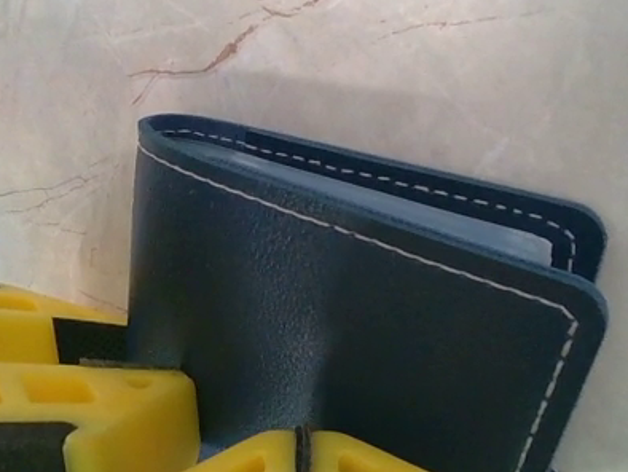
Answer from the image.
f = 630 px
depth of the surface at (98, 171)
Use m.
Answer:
Around 0.129 m.
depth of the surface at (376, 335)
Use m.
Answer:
Around 0.086 m.
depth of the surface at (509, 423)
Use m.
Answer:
Around 0.080 m.
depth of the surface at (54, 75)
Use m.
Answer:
Around 0.127 m.
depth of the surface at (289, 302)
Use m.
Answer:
Around 0.092 m.
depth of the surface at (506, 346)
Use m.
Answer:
Around 0.077 m.
